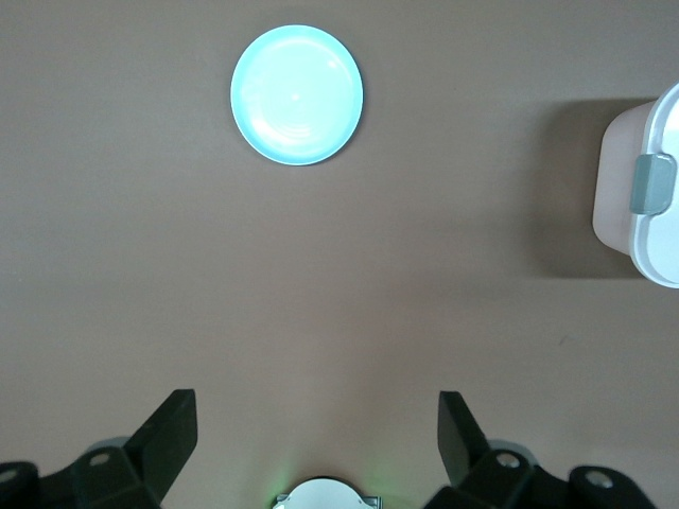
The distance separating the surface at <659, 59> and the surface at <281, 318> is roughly 65.1 cm.
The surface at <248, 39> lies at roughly 57.4 cm from the camera.
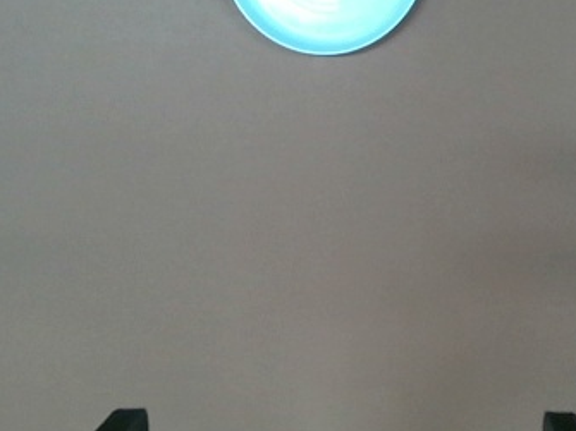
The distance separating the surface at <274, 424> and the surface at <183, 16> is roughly 42.1 cm.
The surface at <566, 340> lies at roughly 63.3 cm from the camera.
